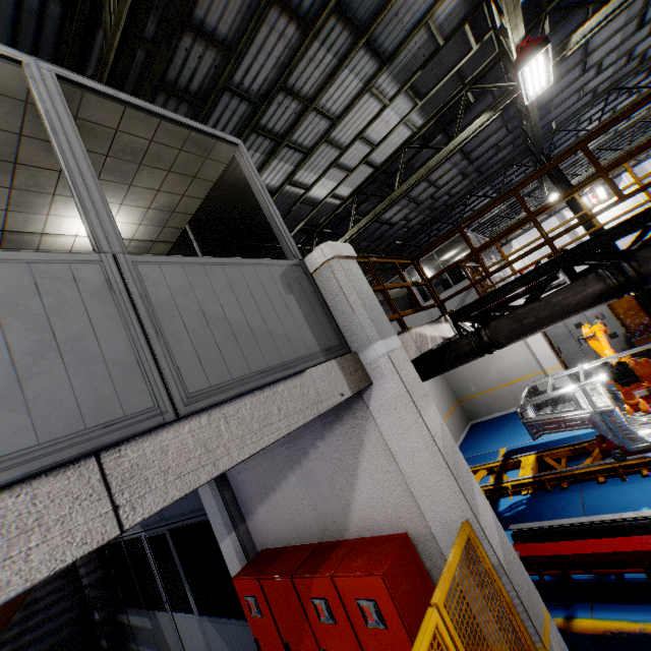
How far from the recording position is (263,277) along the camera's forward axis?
3154mm

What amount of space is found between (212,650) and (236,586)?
10.6 feet

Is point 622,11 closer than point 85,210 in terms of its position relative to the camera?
No

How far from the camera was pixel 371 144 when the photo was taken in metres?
8.61

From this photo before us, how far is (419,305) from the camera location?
5734 millimetres

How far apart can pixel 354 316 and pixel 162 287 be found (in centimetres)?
192

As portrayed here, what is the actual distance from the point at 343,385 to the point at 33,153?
363 cm

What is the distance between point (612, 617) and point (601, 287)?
4.13 metres

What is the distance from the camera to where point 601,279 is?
15.0 ft

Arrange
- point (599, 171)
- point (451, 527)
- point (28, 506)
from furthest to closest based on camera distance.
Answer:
point (599, 171), point (451, 527), point (28, 506)

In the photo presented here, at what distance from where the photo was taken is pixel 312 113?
22.4ft

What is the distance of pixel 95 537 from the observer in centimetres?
145

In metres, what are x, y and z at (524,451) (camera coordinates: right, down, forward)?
(5.55, 3.50, 9.08)

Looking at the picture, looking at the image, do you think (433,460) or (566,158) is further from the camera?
(566,158)

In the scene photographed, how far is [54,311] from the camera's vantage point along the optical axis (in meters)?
1.79

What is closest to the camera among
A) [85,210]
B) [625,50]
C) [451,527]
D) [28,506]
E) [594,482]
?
[28,506]

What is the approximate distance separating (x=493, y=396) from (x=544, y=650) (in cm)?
1106

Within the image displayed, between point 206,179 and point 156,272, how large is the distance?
253 cm

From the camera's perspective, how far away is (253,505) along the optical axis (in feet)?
16.9

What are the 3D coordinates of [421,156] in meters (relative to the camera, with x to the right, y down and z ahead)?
(3.09, -5.44, 10.46)

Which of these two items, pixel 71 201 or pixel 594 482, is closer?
pixel 71 201

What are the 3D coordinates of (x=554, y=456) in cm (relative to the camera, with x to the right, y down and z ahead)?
(549, 313, 779)

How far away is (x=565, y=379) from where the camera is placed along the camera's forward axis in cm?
1131
